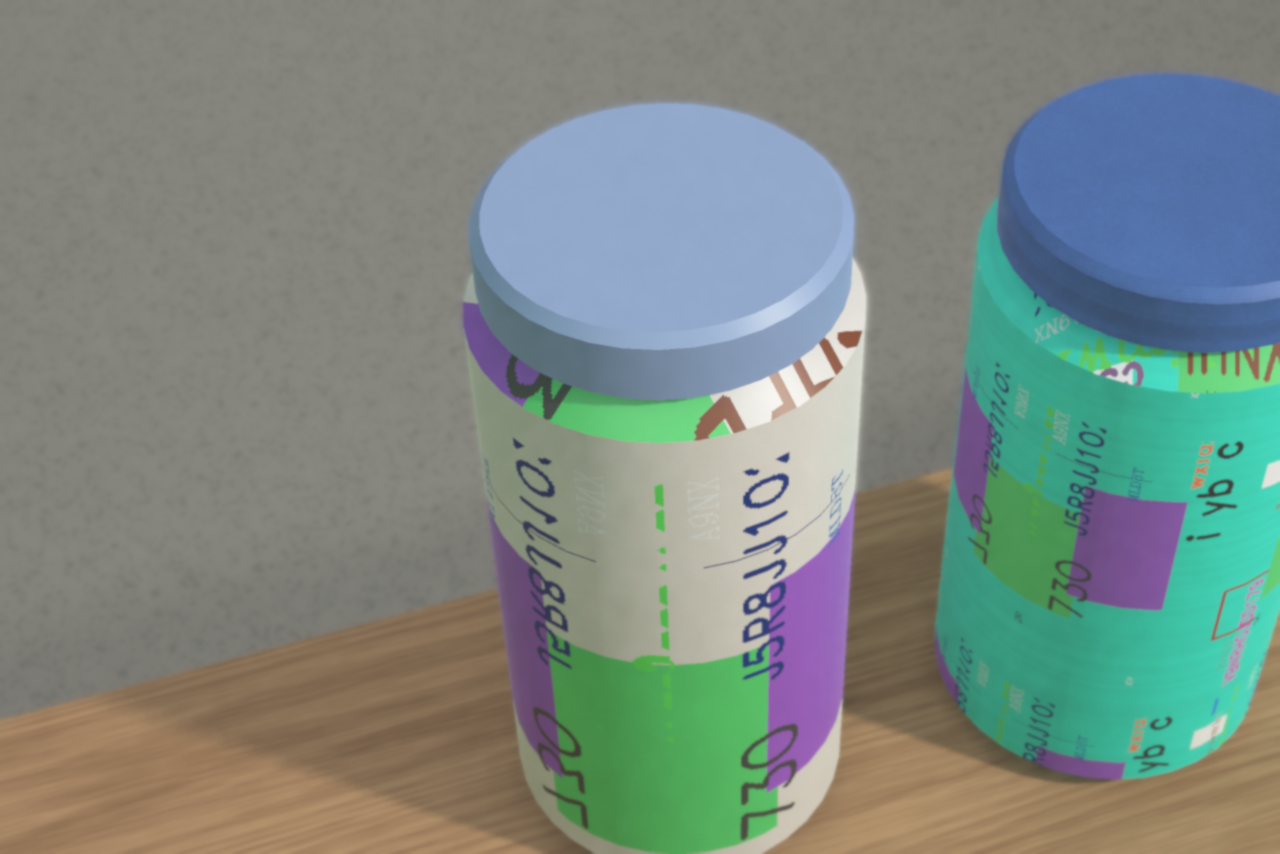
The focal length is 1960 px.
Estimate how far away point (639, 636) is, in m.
0.355
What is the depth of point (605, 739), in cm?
38.1
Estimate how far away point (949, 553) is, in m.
0.420
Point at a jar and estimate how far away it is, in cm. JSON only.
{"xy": [1120, 431], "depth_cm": 35.1}
